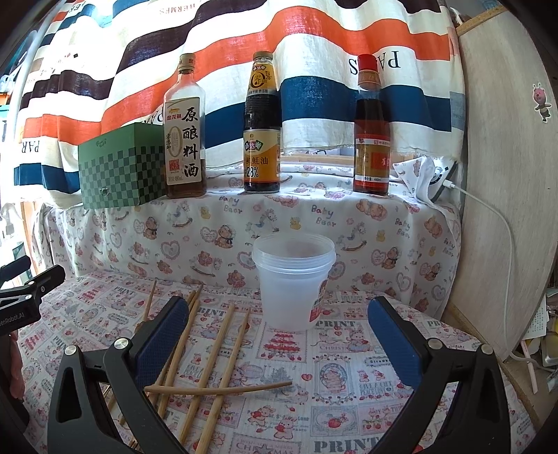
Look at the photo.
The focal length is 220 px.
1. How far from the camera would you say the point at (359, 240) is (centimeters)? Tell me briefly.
From the lens, the point at (359, 240) is about 30.0 centimeters away.
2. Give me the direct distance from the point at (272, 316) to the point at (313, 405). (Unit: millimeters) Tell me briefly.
The point at (313, 405) lies at a distance from the point at (272, 316) of about 123 millimeters.
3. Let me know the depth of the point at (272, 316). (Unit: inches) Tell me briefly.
The estimated depth of the point at (272, 316) from the camera is 9.8 inches.
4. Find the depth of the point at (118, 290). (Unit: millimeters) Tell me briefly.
Relative to the camera, the point at (118, 290) sits at a depth of 297 millimeters.
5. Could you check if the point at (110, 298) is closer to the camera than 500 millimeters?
yep
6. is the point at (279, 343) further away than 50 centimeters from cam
nope
